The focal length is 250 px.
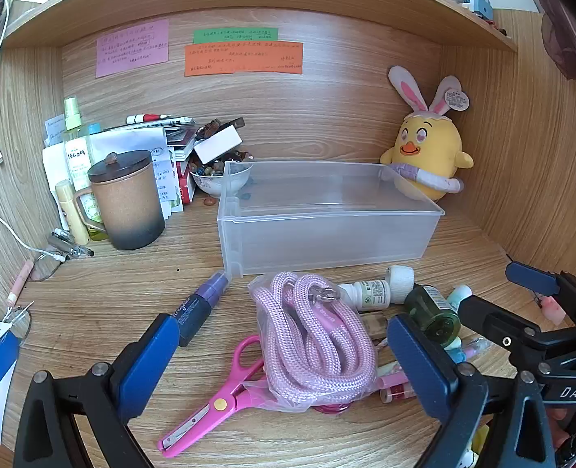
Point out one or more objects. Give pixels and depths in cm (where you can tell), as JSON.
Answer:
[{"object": "bag", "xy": [316, 340], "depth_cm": 16.0}, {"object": "clear plastic bin", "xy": [324, 234]}, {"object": "brown lidded mug", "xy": [128, 201], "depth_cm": 25.3}, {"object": "yellow chick plush", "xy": [426, 152], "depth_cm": 37.7}]

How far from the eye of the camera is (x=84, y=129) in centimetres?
22.8

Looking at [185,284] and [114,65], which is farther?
[114,65]

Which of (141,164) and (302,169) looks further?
(302,169)

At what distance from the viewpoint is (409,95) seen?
407 mm

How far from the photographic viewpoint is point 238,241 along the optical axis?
233mm

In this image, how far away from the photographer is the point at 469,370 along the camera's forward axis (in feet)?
0.189

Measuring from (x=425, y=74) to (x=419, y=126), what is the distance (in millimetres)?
171

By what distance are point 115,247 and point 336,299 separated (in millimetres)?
293

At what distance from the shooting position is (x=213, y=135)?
0.361 m

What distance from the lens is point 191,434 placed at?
4.66 inches

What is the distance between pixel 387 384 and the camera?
0.147m

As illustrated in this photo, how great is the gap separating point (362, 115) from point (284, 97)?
162 millimetres

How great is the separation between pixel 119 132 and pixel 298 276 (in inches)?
11.50

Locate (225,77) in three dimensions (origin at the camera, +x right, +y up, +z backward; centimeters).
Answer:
(-10.8, 27.7, -37.0)

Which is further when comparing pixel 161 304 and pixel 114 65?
pixel 114 65

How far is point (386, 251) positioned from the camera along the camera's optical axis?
28.4 cm

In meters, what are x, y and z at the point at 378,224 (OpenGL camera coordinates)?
(0.095, 0.011, -0.253)
